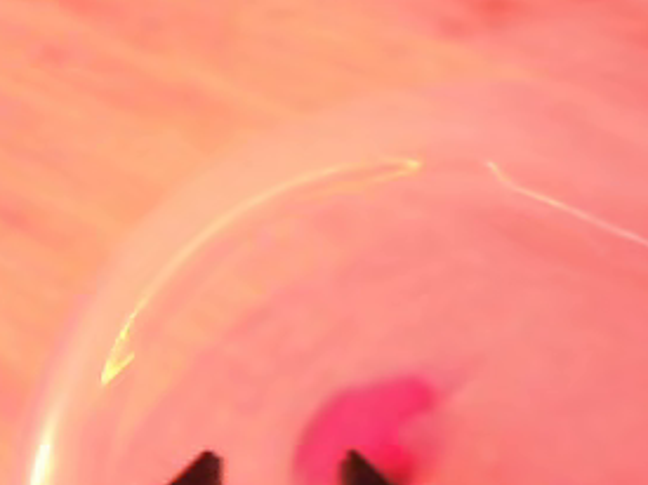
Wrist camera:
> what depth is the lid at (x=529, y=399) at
24.9 centimeters.
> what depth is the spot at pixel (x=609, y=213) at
27.3 centimeters.
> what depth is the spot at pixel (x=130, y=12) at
33.2 centimeters.
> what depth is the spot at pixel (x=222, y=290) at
27.6 centimeters.
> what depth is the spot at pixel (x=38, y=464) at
25.6 centimeters.
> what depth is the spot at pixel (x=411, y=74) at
30.6 centimeters.
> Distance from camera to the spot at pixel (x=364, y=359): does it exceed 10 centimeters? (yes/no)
Yes.
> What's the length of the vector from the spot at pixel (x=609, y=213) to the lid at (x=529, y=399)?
5.5 centimeters.
